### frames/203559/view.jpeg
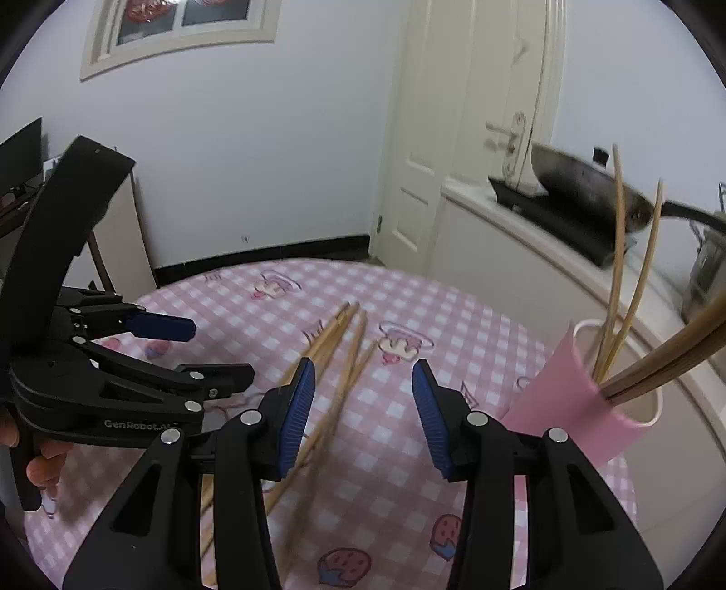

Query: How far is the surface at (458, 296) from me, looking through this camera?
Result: around 325 mm
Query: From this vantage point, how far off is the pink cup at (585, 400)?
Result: around 92 mm
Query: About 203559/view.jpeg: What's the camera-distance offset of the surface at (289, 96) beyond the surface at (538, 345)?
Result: around 840 mm
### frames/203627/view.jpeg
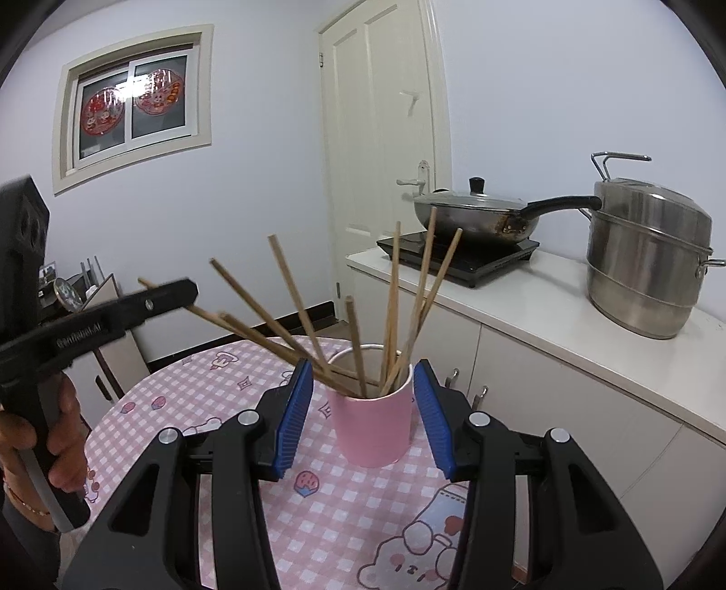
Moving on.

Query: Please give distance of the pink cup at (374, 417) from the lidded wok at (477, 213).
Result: around 440 mm
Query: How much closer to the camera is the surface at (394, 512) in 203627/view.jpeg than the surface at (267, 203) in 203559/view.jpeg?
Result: 1213 mm
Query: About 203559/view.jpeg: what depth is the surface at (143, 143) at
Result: around 897 mm
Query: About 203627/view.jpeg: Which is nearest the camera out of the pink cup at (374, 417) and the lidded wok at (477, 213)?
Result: the pink cup
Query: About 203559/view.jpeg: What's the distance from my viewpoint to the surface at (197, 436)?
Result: around 67 mm
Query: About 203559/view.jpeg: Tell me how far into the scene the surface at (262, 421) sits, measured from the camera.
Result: around 75 mm
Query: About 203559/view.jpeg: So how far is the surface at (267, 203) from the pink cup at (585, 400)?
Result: around 1562 mm
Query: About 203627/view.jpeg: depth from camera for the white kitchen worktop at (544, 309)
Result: around 400 mm
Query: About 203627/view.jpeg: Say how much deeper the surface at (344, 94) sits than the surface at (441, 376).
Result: around 715 mm
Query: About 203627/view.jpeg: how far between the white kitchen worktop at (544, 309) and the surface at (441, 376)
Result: around 241 mm
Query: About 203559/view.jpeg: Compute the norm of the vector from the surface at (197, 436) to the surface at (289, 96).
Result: around 1498 mm
